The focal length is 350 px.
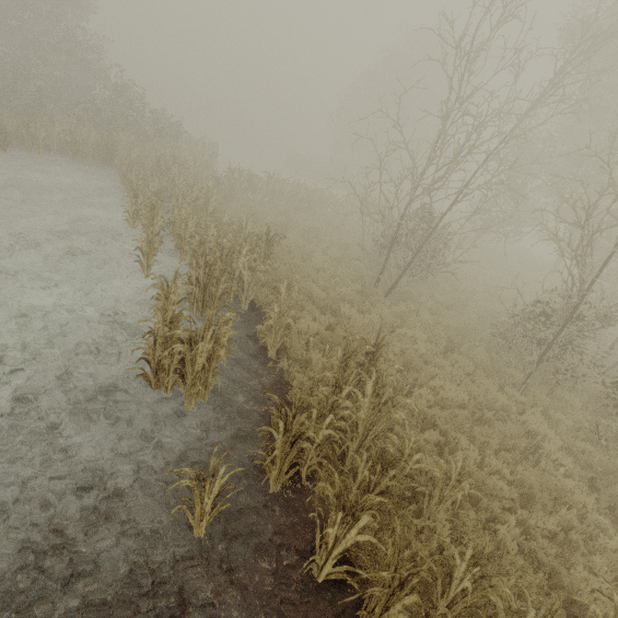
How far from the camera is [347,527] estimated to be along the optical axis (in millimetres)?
3936

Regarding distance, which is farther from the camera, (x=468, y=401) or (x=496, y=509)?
(x=468, y=401)

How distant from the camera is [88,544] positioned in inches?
163

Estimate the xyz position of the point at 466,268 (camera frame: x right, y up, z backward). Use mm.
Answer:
(8354, 2229, -18825)

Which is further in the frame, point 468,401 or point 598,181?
point 598,181

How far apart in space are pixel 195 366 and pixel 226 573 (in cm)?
282

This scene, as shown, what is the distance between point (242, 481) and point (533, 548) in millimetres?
4496

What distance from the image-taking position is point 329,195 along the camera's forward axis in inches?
970

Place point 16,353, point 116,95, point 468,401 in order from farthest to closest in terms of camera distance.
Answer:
1. point 116,95
2. point 468,401
3. point 16,353

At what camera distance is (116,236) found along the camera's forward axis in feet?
39.0

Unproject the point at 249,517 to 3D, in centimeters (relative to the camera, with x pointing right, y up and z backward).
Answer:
(-82, -283, -490)

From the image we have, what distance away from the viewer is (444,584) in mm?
4537

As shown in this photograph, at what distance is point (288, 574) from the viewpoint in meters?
4.44

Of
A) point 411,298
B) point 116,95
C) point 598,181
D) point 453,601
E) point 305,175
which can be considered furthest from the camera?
point 305,175

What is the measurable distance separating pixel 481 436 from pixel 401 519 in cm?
297

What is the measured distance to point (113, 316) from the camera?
8011mm

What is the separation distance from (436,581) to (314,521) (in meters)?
1.64

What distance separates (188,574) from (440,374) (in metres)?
6.52

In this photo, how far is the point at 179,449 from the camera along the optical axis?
5.52 meters

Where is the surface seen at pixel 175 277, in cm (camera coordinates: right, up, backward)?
(-283, 69, -728)

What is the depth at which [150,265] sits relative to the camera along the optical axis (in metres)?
9.77

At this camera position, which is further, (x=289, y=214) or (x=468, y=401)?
(x=289, y=214)
